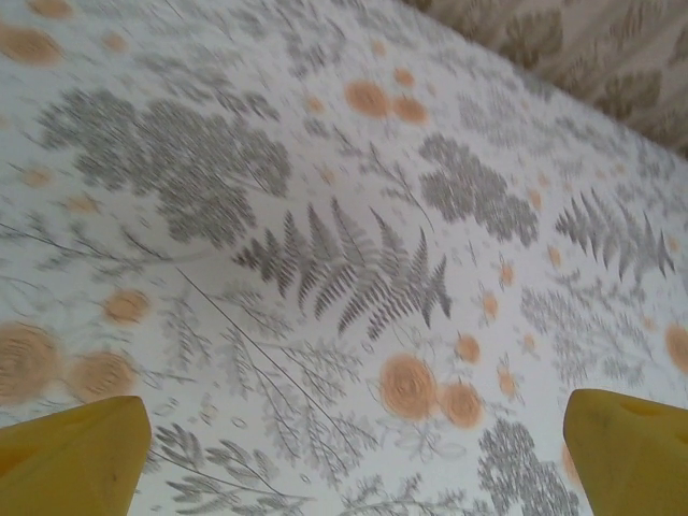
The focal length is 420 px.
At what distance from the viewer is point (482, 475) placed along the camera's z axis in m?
0.264

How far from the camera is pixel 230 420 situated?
22.6cm

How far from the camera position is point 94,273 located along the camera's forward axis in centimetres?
23.0

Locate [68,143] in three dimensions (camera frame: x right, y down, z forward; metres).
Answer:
(-0.170, -0.070, 0.252)

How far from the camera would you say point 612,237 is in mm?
408

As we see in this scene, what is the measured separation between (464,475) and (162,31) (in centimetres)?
37.5

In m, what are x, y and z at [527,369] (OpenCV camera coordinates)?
(0.133, 0.082, 0.310)

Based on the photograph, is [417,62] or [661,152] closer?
[417,62]

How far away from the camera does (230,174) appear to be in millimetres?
284

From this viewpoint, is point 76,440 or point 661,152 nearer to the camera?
point 76,440

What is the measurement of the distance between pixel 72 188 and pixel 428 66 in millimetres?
327

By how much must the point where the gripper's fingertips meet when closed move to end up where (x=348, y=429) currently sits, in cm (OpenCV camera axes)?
(-0.1, 6.6, 15.2)

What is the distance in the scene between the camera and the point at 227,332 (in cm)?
24.3

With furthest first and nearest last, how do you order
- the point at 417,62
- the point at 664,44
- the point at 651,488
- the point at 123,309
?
the point at 664,44 > the point at 417,62 > the point at 123,309 > the point at 651,488

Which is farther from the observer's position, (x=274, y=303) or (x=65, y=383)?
(x=274, y=303)

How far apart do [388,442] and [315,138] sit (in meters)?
0.221

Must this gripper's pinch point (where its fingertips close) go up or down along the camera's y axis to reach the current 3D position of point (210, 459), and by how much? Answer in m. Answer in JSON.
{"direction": "down", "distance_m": 0.070}

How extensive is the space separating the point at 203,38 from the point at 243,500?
32.0 cm

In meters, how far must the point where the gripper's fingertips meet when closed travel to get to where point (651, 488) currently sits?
0.055

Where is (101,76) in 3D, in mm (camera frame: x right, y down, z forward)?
(-165, -122, 277)

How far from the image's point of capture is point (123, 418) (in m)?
0.086

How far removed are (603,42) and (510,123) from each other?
150 millimetres

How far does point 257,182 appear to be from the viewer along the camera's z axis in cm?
28.9

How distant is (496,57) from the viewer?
45.8cm

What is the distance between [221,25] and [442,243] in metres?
0.248

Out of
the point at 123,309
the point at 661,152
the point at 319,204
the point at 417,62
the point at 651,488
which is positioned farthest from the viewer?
the point at 661,152

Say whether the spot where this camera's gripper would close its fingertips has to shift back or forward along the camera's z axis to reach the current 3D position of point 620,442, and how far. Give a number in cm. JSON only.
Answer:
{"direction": "back", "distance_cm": 1.8}
